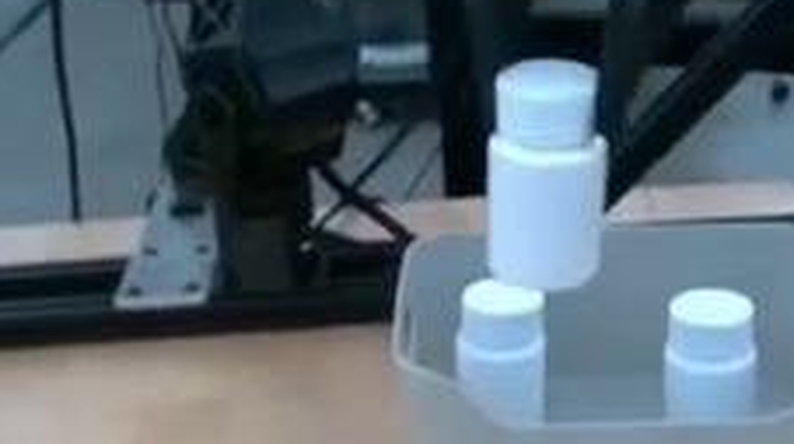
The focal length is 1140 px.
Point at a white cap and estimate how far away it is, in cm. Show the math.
Pixel: (543, 89)
Endpoints: (498, 104), (592, 104)
Size in pixels = 592 - 498 = 94 px
Physical size ~ 3.0 cm
Depth = focal length * physical size / size in pixels = 1140 * 3.0 / 94 = 36.4 cm
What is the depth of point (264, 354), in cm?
60.3
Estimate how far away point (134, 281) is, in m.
0.630
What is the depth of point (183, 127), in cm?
59.5
